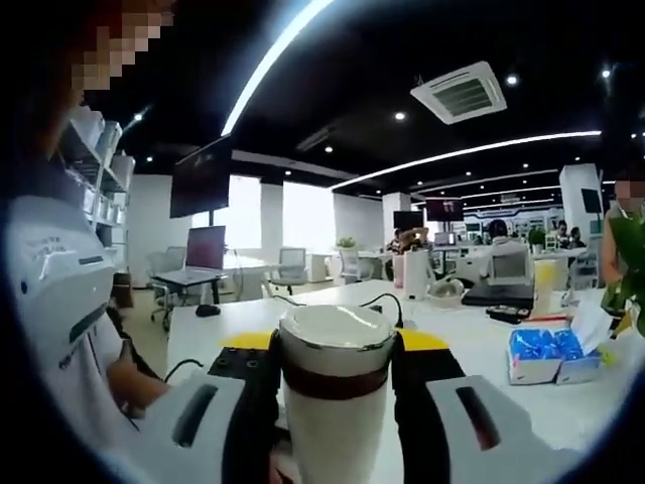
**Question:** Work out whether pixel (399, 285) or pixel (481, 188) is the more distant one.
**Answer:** pixel (481, 188)

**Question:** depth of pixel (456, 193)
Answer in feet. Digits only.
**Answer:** 18.7

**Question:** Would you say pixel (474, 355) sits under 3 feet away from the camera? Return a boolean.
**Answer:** True

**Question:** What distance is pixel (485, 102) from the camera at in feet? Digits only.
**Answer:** 5.6

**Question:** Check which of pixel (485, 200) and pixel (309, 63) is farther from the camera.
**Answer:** pixel (485, 200)

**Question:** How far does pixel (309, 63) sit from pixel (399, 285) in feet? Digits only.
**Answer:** 8.0

